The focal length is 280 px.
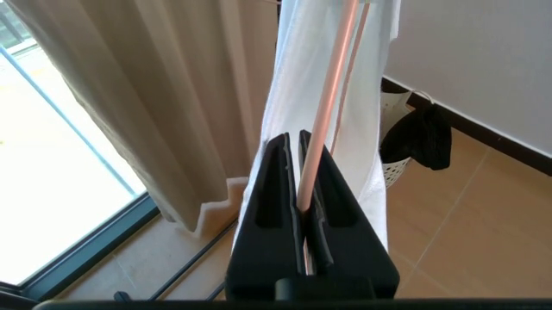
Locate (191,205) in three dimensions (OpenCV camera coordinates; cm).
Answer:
(-33.7, 20.4, 115.3)

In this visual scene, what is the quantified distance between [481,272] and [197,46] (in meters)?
1.28

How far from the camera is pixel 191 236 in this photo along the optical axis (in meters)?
1.23

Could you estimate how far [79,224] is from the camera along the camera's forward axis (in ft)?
3.80

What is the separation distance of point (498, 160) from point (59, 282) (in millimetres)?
1994

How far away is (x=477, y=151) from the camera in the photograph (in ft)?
4.50

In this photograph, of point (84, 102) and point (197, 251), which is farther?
point (197, 251)

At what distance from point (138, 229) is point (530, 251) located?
1.62 meters

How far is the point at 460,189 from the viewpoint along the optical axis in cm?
126.1

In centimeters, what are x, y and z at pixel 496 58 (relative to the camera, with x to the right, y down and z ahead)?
(90.3, -39.9, 112.8)

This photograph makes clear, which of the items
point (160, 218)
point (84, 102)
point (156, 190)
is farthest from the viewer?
point (160, 218)

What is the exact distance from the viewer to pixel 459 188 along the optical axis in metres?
1.27

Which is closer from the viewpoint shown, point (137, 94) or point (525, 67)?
point (137, 94)

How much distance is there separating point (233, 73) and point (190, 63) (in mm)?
140

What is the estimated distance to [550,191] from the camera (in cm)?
121.5

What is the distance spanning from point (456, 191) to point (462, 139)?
0.33 metres

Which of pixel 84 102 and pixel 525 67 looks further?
pixel 525 67

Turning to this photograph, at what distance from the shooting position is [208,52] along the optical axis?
762mm

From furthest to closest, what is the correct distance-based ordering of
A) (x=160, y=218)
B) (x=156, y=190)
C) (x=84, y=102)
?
(x=160, y=218), (x=156, y=190), (x=84, y=102)

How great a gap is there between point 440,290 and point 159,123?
114.7cm

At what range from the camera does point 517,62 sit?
3.545 feet

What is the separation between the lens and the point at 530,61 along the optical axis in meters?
1.05

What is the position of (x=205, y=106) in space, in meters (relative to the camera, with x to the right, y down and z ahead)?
(-0.217, -0.158, 0.891)
